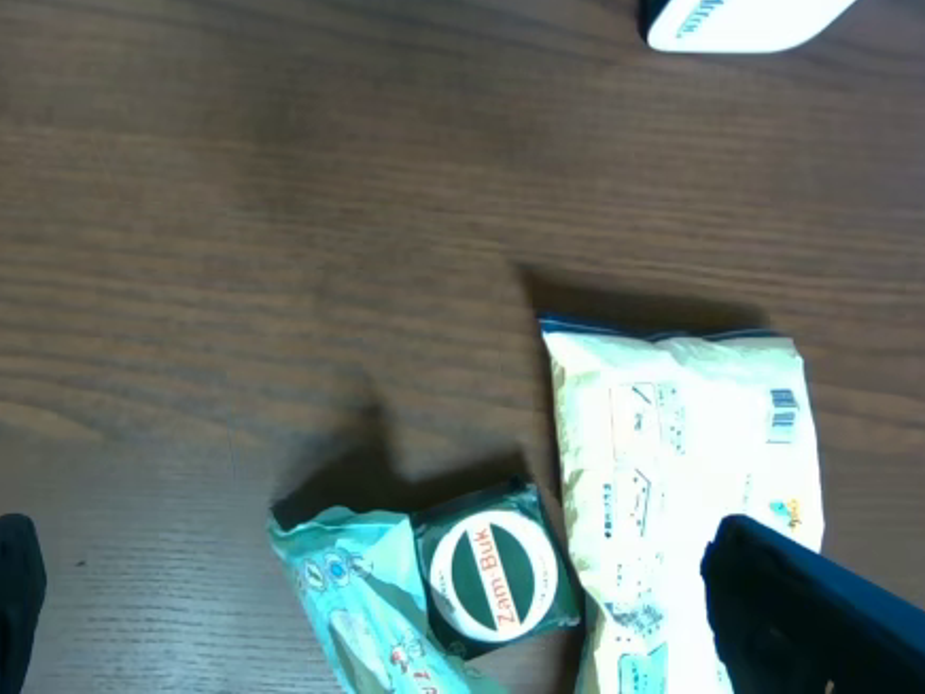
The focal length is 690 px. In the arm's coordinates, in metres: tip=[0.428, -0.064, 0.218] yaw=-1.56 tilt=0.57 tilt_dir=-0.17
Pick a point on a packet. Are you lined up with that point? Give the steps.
Packet: pixel (686, 427)
Going straight down, the gripper lands at: (308, 438)
Error right in the image ~ 0.148 m
Error up in the image ~ 0.009 m
Image right, in the arm's axes = (cos(yaw), sin(yaw)) = (cos(-1.56), sin(-1.56)) = (0.011, -1.000)
Image up, in the arm's axes = (-sin(yaw), cos(yaw)) = (1.000, 0.011)
Move = error right * image right + error up * image up = 0.148 * (0.011, -1.000) + 0.009 * (1.000, 0.011) = (0.011, -0.148) m
New position = tip + move = (0.428, -0.064) + (0.011, -0.148) = (0.439, -0.212) m
Length of the move = sqrt(0.011**2 + (-0.148)**2) = 0.148 m
Lined up (within 0.02 m)? 0.148 >= 0.02, so no
